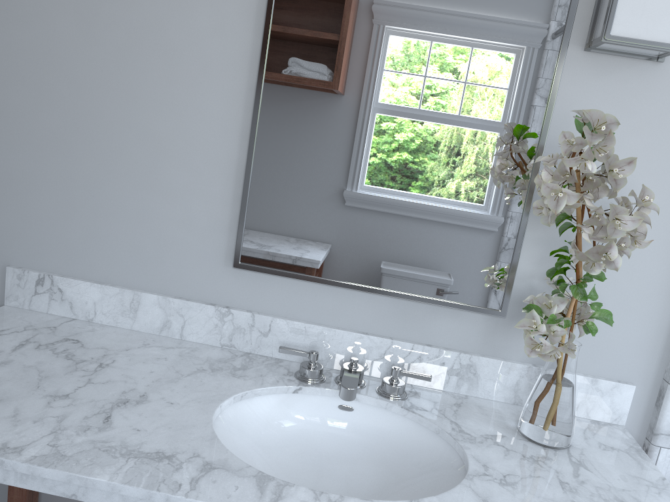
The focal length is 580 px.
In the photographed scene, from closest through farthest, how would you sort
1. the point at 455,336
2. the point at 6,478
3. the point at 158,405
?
the point at 6,478
the point at 158,405
the point at 455,336

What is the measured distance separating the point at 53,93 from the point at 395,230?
3.06 feet

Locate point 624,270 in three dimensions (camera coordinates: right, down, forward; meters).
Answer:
(0.70, 0.05, 1.40)

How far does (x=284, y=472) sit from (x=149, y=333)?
55 centimetres

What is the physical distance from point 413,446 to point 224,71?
1.00 m

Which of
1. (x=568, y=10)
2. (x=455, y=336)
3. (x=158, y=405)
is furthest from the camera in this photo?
(x=455, y=336)

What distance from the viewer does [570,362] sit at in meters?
1.26

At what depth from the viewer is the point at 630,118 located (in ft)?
4.39

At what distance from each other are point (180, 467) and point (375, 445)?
53cm

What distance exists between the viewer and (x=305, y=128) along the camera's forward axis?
140 centimetres

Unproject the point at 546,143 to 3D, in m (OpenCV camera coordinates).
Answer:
(0.50, -0.25, 1.37)

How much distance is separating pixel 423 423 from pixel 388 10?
3.11 ft

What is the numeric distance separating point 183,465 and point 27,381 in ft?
1.42

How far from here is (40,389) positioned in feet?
3.84

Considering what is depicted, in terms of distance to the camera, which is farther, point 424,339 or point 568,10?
point 424,339

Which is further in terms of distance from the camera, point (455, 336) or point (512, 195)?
point (455, 336)

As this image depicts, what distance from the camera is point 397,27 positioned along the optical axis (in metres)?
1.33

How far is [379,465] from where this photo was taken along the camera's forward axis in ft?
4.35

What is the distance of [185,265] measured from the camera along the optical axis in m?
1.52

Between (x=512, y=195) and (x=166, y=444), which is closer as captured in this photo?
(x=166, y=444)

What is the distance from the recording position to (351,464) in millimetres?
1333

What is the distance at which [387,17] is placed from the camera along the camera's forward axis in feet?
4.37

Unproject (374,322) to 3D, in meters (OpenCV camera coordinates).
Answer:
(0.10, 0.18, 1.49)
